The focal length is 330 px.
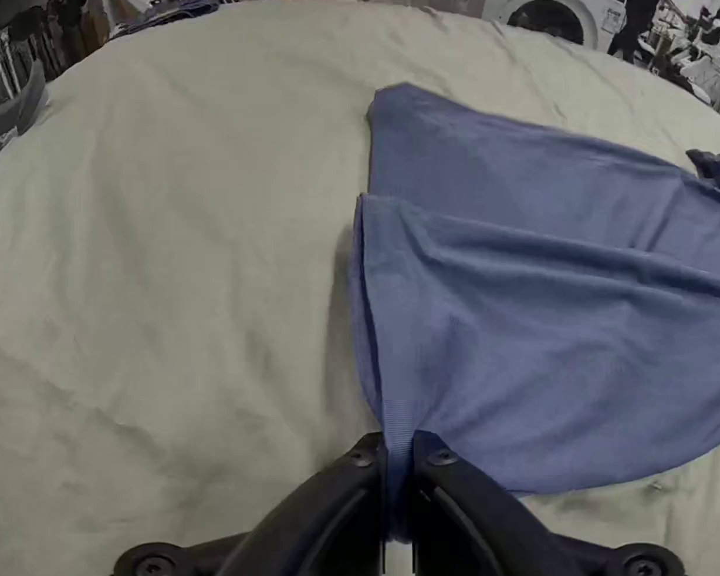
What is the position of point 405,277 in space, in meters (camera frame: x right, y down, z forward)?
(0.024, -0.005, 0.172)

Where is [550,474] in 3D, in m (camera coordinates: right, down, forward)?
(0.095, 0.096, 0.135)

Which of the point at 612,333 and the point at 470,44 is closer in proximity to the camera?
the point at 612,333

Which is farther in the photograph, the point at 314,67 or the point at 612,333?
the point at 314,67

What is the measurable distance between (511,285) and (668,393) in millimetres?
138

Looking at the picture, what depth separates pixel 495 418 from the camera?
0.148 m

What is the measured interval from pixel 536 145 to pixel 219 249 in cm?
28.0

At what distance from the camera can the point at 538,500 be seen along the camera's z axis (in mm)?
132

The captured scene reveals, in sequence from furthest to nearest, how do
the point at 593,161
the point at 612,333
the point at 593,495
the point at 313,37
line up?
the point at 313,37 → the point at 593,161 → the point at 612,333 → the point at 593,495

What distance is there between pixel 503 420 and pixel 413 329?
6.6 centimetres

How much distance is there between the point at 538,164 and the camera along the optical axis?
0.250 metres

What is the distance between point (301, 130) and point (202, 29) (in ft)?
1.662

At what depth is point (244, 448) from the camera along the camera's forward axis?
0.141 m

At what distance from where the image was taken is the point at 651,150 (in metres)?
0.300

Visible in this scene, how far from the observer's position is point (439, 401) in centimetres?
14.6

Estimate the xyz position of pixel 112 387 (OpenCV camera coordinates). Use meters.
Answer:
(-0.138, 0.054, 0.149)

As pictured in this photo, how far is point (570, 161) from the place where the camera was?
256mm

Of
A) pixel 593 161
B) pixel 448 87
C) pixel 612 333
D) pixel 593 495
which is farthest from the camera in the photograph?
pixel 448 87

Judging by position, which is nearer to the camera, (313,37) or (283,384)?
(283,384)

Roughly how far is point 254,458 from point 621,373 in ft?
0.695

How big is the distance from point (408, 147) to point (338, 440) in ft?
0.700

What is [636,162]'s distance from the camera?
26.7 cm

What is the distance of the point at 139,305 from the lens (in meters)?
0.174
